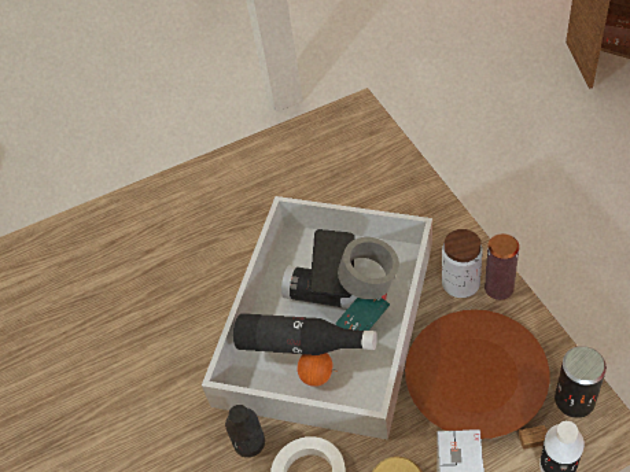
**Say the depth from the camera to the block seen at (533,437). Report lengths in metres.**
1.32 m

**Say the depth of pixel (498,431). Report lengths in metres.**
1.34 m

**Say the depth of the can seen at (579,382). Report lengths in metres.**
1.26 m

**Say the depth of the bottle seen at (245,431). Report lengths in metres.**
1.32 m

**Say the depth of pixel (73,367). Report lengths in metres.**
1.52 m

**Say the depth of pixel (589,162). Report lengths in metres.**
2.60 m

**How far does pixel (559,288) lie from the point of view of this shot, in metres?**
2.33 m

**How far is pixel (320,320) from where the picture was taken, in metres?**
1.39 m

